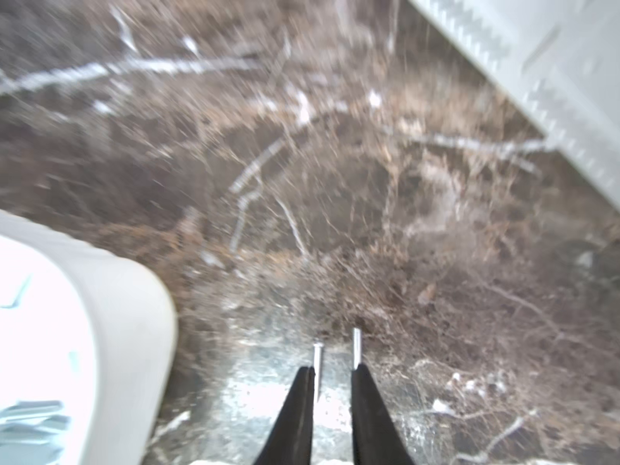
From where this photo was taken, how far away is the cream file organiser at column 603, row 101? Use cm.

10.1 cm.

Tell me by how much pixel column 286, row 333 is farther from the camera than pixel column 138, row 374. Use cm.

2.7 cm.

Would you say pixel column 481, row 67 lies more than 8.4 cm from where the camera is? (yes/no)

Yes.

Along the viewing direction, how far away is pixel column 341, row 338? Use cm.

14.7 cm.

